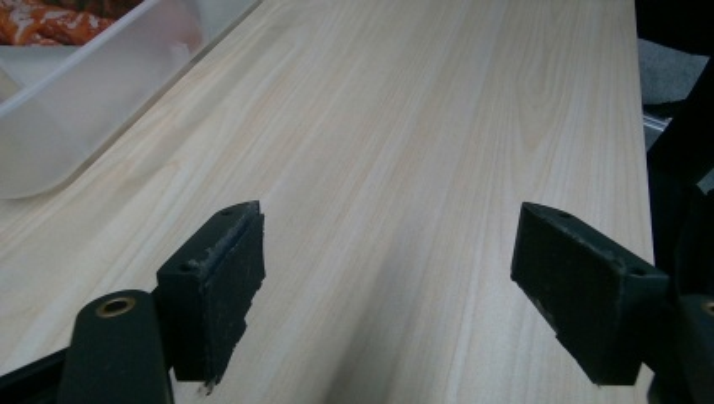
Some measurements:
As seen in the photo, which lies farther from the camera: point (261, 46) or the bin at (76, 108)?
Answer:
Point (261, 46) is farther.
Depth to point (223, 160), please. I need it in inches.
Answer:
It's 7 in away.
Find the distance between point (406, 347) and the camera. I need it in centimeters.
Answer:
Point (406, 347) sits about 14 cm away.
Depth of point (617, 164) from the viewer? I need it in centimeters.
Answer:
21 cm from the camera.
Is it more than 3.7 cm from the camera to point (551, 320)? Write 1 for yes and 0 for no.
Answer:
1
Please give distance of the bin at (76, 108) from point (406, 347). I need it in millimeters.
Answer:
Best guess: 166 mm.
